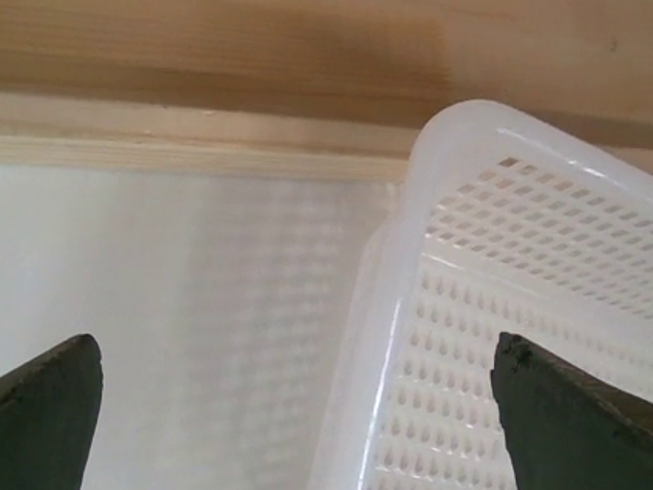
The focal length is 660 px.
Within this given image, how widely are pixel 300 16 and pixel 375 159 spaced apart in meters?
0.095

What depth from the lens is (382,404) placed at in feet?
0.760

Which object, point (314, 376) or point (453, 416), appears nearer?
point (314, 376)

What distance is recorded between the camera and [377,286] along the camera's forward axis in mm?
240

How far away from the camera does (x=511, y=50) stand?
0.413 m

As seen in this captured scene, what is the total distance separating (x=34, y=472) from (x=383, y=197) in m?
0.275

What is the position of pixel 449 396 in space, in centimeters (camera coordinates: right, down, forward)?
(6.8, 8.4, 36.5)

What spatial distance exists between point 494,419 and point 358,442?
175 millimetres

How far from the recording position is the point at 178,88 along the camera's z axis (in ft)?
1.038

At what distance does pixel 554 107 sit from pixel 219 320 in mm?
254

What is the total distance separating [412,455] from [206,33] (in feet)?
0.788

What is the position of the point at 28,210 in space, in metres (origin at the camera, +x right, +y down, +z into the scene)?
(-0.129, -0.015, 0.283)

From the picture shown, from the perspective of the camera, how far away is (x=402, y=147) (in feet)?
1.021

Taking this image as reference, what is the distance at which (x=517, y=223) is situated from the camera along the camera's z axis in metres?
0.336

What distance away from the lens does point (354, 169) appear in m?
0.327

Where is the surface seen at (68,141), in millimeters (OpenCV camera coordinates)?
(-99, -39, 251)

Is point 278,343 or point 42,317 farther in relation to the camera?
point 278,343

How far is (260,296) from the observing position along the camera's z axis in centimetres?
32.4

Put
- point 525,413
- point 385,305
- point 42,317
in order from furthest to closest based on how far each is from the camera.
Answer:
point 42,317
point 385,305
point 525,413

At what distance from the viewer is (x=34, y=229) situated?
0.283 metres

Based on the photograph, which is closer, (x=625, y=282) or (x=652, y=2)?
(x=625, y=282)

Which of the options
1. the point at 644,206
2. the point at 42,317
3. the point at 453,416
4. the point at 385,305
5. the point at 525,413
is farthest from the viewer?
the point at 453,416
